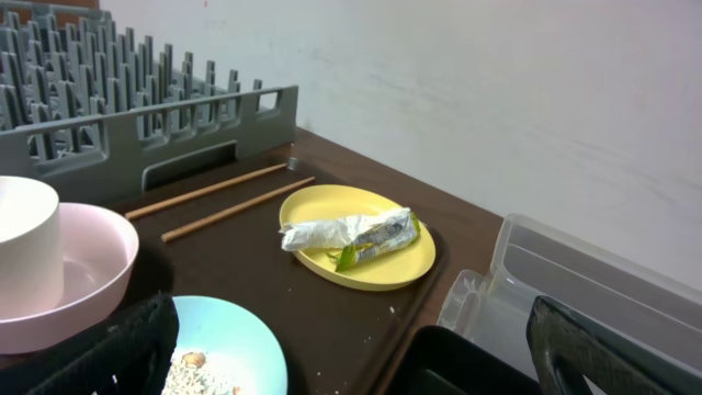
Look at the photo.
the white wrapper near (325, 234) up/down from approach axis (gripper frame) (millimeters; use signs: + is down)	118
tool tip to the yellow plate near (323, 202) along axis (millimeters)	349
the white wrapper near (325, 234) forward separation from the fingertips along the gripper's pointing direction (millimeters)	247
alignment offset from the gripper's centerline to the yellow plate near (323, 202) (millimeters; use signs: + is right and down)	-35, 130
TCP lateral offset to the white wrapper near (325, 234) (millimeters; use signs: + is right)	-25
